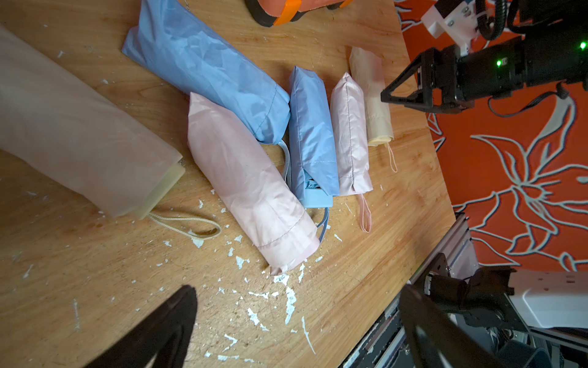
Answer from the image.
Checking: how far is the point at (529, 173) from my camera right now in centimeters? No need to be exact. Digits only. 51
Tell me the distance from the viewpoint to the point at (246, 187). Give it in centimeters. No need to be exact. Digits only. 20
In the actual world, the point at (107, 216) is how far from the point at (517, 134) in centimeters? No need to be exact. Digits only. 79
